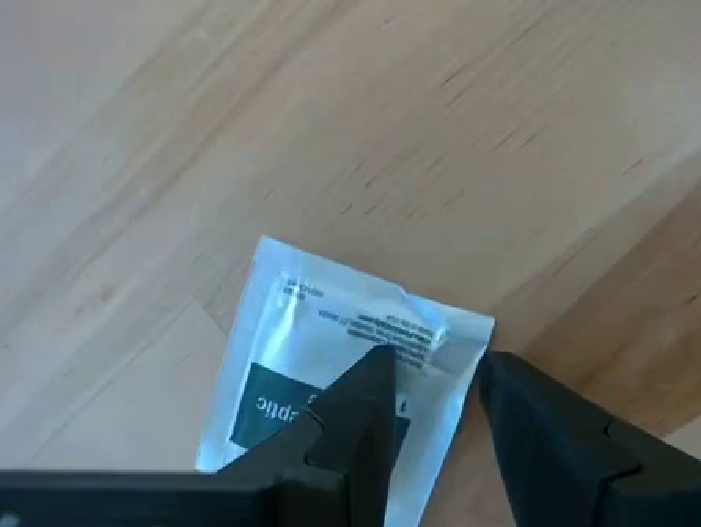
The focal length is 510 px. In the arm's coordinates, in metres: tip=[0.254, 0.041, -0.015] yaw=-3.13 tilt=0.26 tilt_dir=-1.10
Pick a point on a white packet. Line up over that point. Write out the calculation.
White packet: at (319, 309)
Going straight down, the gripper lands at: (453, 377)
Gap right in the image ≈ -0.024 m
Gap up in the image ≈ 0.017 m
Image right, in the arm's axes = (cos(yaw), sin(yaw)) = (cos(-3.13), sin(-3.13)) = (-1.000, -0.012)
Image up, in the arm's axes = (-sin(yaw), cos(yaw)) = (0.012, -1.000)
Move = gap right * image right + gap up * image up = -0.024 * (-1.000, -0.012) + 0.017 * (0.012, -1.000) = (0.024, -0.017) m
Target = tip + move = (0.254, 0.041) + (0.024, -0.017) = (0.278, 0.024) m
Distance to move = sqrt(0.024^2 + (-0.017)^2) = 0.029 m
Lined up to begin with (within 0.02 m)? 0.029 >= 0.02, so no
